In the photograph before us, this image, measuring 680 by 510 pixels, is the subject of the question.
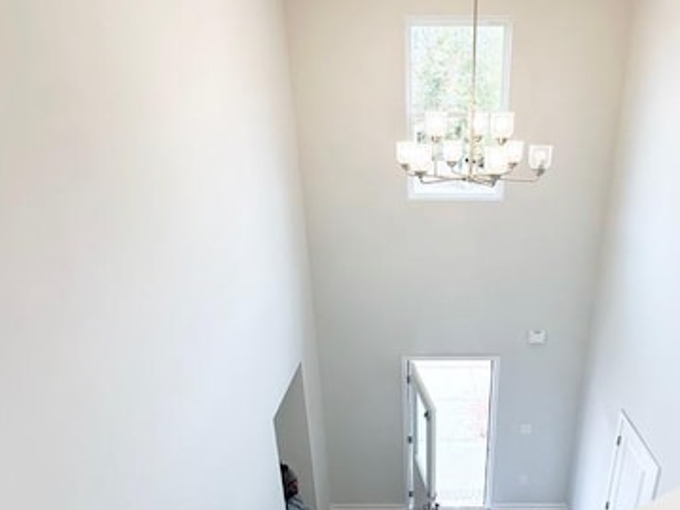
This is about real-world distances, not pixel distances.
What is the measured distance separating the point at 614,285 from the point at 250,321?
301 centimetres

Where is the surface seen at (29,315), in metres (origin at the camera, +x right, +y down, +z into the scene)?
(-0.76, 0.16, 1.53)

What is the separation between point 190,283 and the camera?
2625mm

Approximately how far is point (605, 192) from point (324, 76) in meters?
2.56

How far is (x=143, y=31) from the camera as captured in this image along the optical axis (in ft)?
7.47

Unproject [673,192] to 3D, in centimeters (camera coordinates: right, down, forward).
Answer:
(216, -41, 342)

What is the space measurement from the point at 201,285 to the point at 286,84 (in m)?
2.39

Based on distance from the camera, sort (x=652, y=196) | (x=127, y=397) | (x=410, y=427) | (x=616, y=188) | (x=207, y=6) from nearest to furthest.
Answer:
1. (x=127, y=397)
2. (x=207, y=6)
3. (x=652, y=196)
4. (x=616, y=188)
5. (x=410, y=427)

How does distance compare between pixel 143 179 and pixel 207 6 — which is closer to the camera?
pixel 143 179

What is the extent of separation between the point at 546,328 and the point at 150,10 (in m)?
4.24

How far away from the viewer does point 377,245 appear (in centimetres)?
513

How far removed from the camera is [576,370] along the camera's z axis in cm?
526

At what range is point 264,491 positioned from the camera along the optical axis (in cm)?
353

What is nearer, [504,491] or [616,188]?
[616,188]

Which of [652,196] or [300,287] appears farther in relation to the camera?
[300,287]

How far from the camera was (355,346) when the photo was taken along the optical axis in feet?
18.1

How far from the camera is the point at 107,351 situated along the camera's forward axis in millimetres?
1893

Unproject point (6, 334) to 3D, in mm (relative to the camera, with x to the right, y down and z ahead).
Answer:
(-766, 195, 1448)

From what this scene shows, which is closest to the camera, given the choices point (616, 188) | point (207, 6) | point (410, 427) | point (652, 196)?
point (207, 6)

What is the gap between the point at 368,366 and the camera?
5.54 metres

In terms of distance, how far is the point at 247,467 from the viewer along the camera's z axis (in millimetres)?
3228

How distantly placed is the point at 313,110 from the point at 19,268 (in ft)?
11.7

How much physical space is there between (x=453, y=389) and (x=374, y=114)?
13.5 feet
